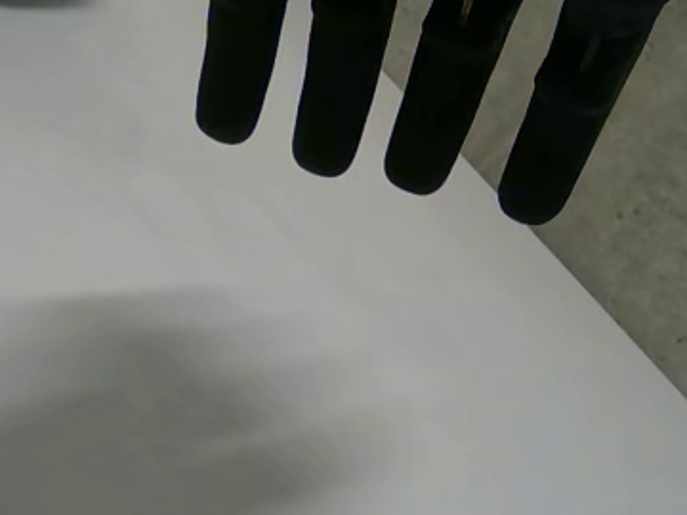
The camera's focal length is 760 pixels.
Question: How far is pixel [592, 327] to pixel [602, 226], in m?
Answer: 0.099 m

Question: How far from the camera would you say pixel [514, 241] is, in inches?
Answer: 22.9 in

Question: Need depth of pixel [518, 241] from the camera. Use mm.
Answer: 590 mm

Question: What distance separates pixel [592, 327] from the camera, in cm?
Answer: 56.0 cm

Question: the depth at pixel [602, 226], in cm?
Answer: 62.2 cm

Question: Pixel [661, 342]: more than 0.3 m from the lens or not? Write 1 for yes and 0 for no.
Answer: 1

